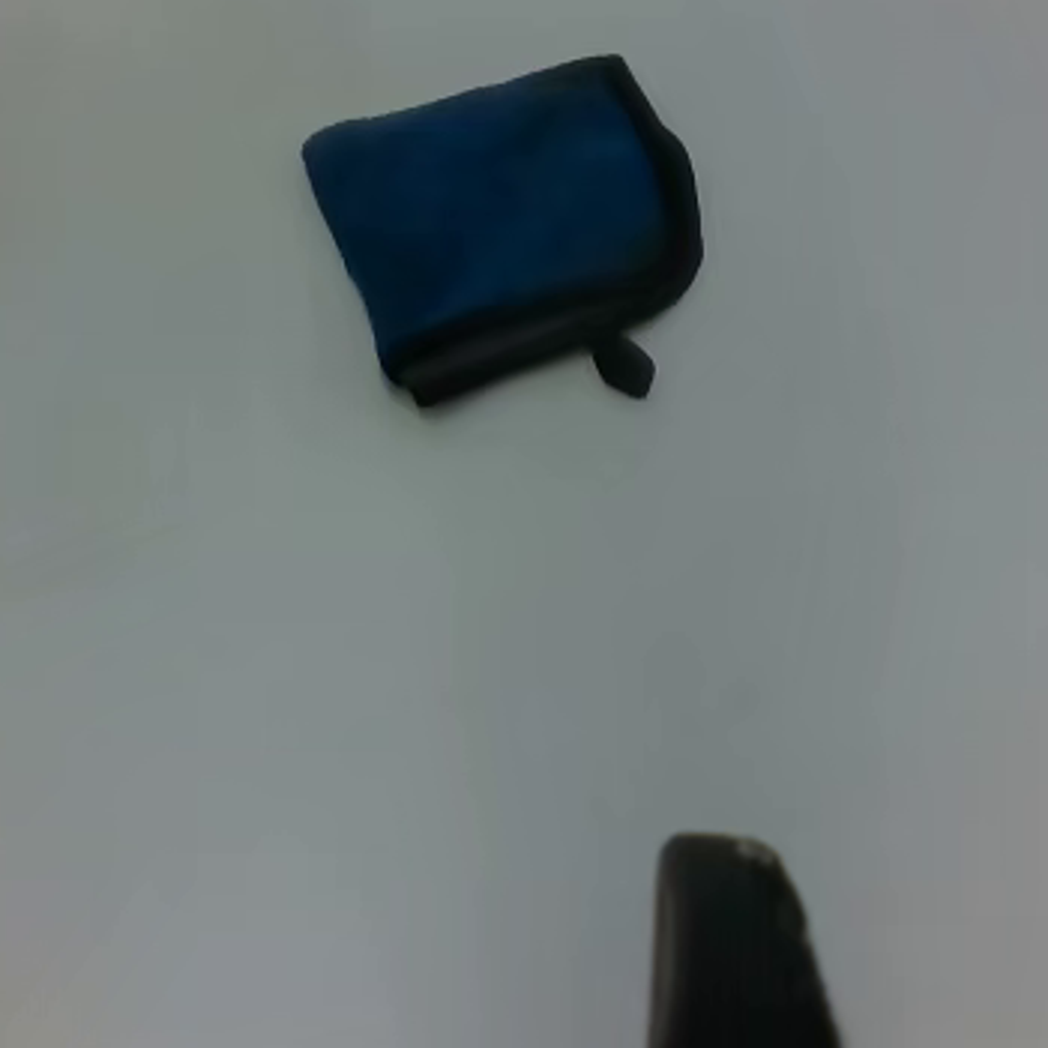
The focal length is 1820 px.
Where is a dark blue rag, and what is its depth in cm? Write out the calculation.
Position in the image: (513, 223)
Edge pixels: (364, 293), (697, 206)
Span in pixels = sqrt((697 - 364)**2 + (293 - 206)**2) = 344 px
Real span ~ 11.1 cm
Depth = focal length * real span / span in pixels = 1820 * 11.1 / 344 = 58.7 cm
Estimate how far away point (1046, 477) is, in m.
0.534
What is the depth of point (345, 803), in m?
0.491
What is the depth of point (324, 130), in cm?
60.4
